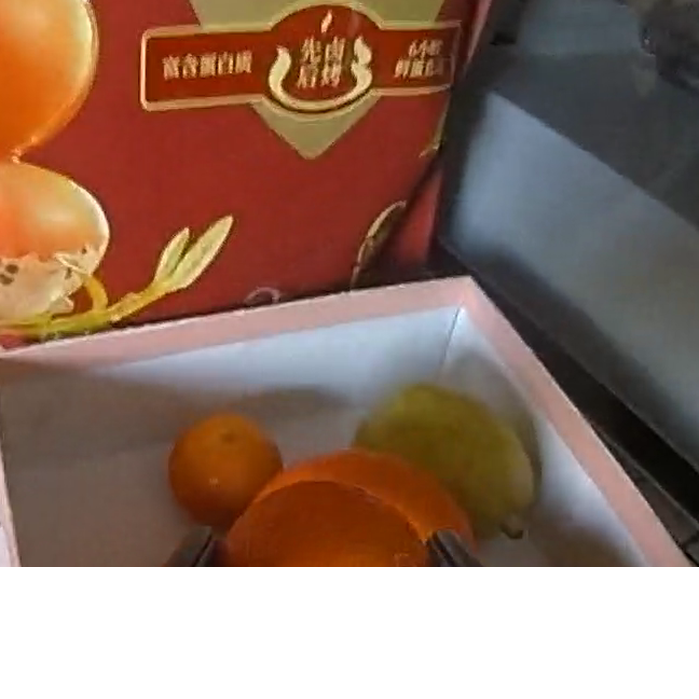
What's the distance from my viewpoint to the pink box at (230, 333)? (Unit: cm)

29.4 cm

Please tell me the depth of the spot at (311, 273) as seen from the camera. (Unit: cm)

30.9 cm

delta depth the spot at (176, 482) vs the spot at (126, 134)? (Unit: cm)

3.8 cm

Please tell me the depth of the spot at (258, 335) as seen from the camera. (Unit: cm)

30.1 cm

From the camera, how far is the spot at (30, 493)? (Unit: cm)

26.5 cm

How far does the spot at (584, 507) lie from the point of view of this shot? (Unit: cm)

27.8 cm

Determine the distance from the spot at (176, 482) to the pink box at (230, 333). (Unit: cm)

5.8 cm

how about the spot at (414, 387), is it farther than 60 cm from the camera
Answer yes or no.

no

